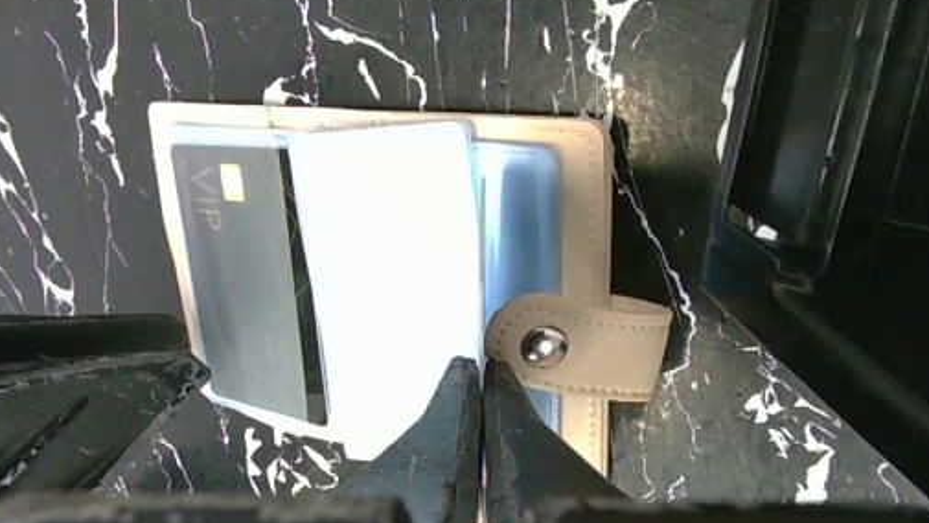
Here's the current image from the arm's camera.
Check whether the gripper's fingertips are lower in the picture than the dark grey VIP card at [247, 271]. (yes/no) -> Yes
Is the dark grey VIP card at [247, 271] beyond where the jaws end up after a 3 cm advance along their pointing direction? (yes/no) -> Yes
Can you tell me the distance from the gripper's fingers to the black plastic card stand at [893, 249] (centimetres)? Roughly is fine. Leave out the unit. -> 8
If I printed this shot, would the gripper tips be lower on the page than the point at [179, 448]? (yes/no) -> No
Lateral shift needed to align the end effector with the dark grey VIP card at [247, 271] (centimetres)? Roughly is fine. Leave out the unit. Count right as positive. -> -7
